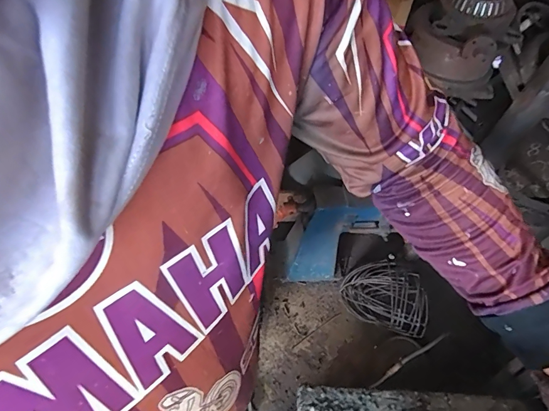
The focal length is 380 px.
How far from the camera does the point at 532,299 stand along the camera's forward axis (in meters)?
0.314

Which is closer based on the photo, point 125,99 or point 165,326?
point 125,99

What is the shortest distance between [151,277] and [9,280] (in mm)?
77

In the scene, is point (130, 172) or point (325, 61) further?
point (325, 61)

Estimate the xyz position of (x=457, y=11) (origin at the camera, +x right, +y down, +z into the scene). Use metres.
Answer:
(0.393, -0.419, 0.817)

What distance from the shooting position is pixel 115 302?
0.694 ft

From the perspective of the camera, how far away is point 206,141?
0.639 feet

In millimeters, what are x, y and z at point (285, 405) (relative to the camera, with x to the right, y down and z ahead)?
(33, 627, 1175)

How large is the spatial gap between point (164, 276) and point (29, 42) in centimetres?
13.8

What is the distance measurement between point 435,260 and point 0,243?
0.336 m

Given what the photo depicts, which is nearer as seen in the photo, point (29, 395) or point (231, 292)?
point (29, 395)

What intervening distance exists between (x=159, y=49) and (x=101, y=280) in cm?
12.3

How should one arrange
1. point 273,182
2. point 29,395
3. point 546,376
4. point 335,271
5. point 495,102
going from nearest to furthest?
1. point 29,395
2. point 273,182
3. point 546,376
4. point 495,102
5. point 335,271

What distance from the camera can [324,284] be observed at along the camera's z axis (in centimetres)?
140.8

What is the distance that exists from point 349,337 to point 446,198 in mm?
1109

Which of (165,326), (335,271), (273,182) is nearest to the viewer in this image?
(165,326)

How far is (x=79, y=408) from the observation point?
8.49 inches

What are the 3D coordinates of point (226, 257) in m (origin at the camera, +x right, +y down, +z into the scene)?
(-0.033, 0.035, 0.252)

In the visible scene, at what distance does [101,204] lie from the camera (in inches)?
5.99

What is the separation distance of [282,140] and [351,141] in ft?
0.225

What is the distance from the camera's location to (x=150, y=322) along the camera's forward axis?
23.1cm

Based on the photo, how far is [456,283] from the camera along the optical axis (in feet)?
1.190

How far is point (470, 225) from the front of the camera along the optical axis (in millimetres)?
317
